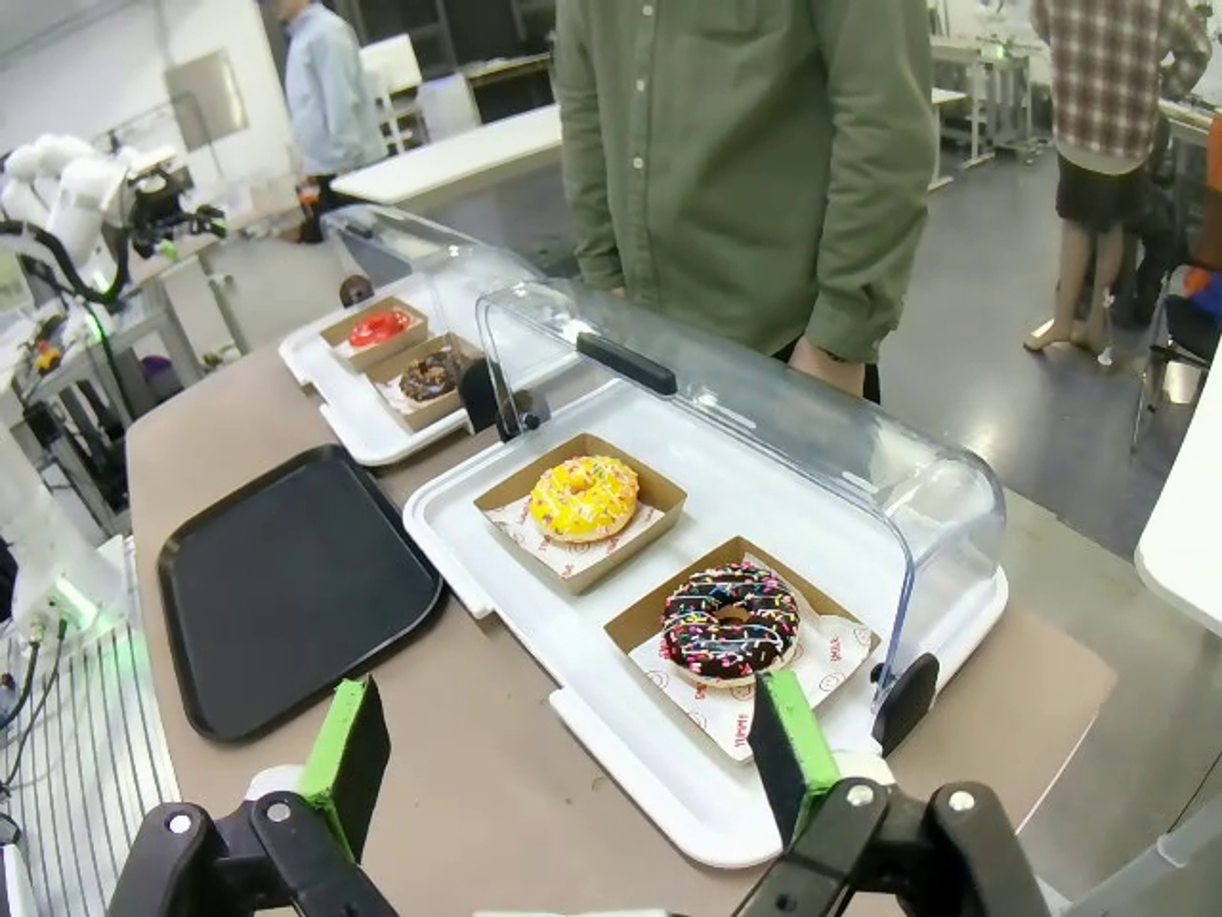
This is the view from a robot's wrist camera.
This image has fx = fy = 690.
In the photo, is the sprinkled chocolate donut @ [732, 619] further right or further left than the black tray @ [294, 577]? -> Right.
Does the yellow donut @ [583, 497] have to move farther from or closer to the camera to get to the white tray @ [701, 797]? -> Closer.
From the camera's point of view, does the white tray @ [701, 797] need to move closer or farther to get to the black tray @ [294, 577]? -> Farther.
in this photo, which way does the black tray @ [294, 577] have to slide to end up at the yellow donut @ [583, 497]: right or left? -> Right.
Horizontally in the photo, is the path from the white tray @ [701, 797] to the black tray @ [294, 577] to the right or to the left? -> Left.
Is the yellow donut @ [583, 497] wider than 0.042 metres in width? (yes/no) -> Yes.
